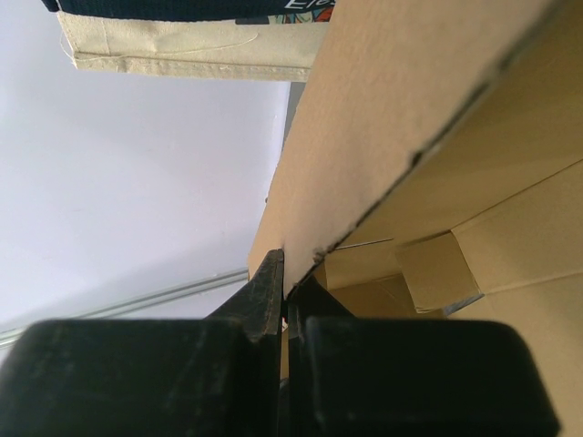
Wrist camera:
How far is point (x=35, y=336) from where the picture was taken?

About 34mm.

Point (x=113, y=268) is further than point (x=155, y=153) by how much?

About 212mm.

Depth to point (x=160, y=248), please.

About 837mm.

What's the camera depth reading for point (x=81, y=228)?

About 695mm.

which of point (x=281, y=32) and point (x=431, y=258) does the camera see from farther away

Point (x=431, y=258).

How far do you reckon point (x=35, y=336) is from point (x=155, y=153)?

About 637mm.

